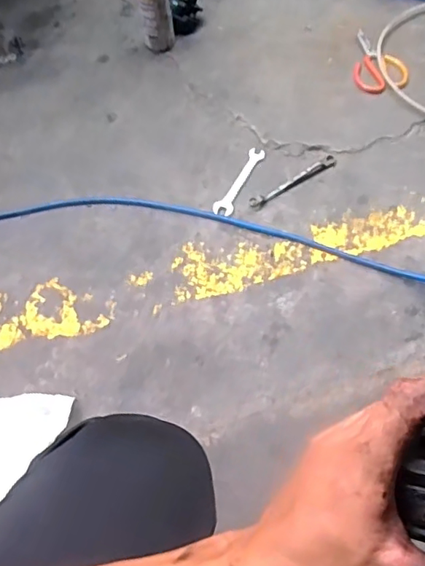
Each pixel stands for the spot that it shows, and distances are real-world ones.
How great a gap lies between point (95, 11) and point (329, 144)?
58.4 cm

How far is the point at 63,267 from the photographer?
942 millimetres

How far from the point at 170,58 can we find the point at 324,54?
1.013ft

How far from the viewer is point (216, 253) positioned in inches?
37.29

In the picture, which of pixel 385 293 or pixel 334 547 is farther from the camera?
pixel 385 293

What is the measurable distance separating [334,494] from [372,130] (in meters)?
0.895

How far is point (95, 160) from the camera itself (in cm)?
104.0

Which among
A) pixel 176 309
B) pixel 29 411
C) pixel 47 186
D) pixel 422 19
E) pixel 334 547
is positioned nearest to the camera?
pixel 334 547

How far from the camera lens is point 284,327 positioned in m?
0.881

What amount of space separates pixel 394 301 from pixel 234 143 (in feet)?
1.388

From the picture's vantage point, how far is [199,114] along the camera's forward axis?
1071 mm

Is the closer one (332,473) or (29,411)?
(332,473)

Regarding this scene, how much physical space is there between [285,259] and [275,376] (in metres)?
0.208

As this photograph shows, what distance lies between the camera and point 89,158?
1.040 m

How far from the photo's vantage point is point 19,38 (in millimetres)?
1154

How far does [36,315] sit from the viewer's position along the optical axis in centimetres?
91.7

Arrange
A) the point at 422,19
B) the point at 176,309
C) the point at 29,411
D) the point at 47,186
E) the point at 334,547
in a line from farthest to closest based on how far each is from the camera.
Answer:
the point at 422,19, the point at 47,186, the point at 176,309, the point at 29,411, the point at 334,547

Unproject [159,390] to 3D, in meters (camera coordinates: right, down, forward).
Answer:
(-0.084, 0.172, 0.854)

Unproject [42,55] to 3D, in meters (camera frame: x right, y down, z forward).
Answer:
(-0.344, -0.461, 1.146)

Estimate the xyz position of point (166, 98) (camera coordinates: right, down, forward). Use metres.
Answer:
(-0.089, -0.362, 1.092)

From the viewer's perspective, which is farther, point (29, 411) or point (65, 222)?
point (65, 222)

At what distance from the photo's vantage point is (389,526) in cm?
24.9

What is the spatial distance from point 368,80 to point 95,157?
546mm
